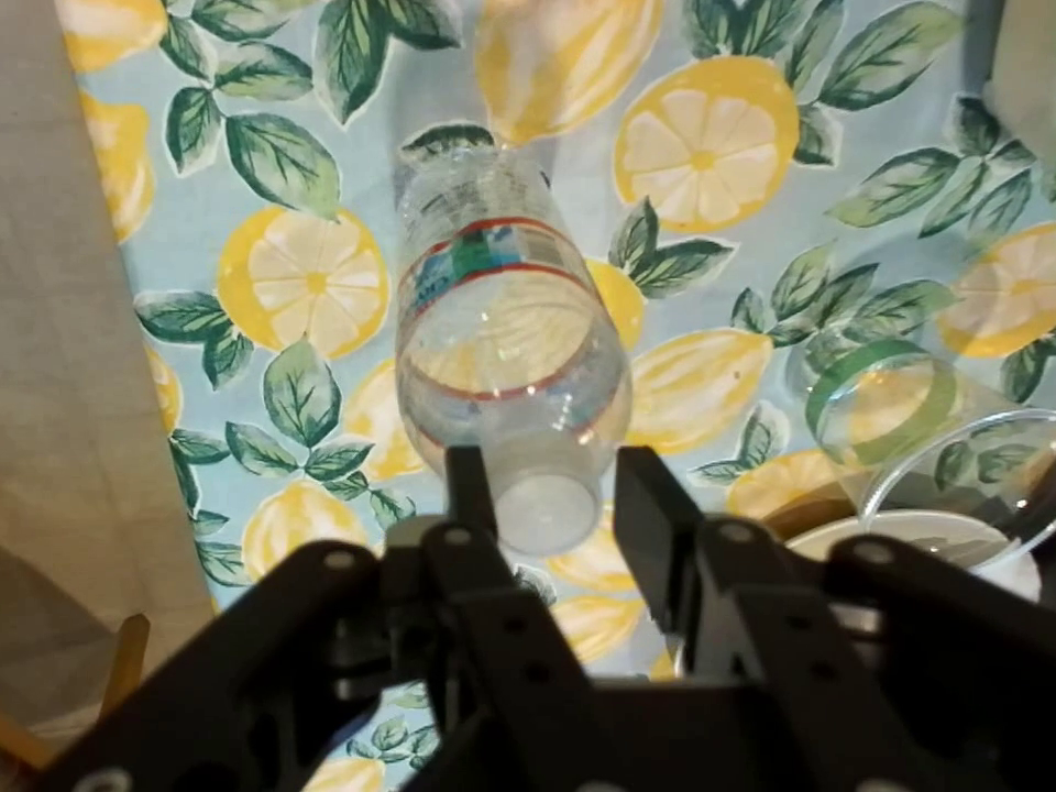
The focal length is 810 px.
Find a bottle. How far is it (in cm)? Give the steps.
Pixel: (509, 353)
Edges: (396, 351), (624, 351)
Size in the image = 624 - 396 = 228 px
True size ≈ 5.9 cm
Depth = focal length · true size / size in the image = 810 · 5.9 / 228 = 21.0 cm
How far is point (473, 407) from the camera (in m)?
0.194
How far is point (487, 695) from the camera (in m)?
0.086
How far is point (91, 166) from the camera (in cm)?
109.9
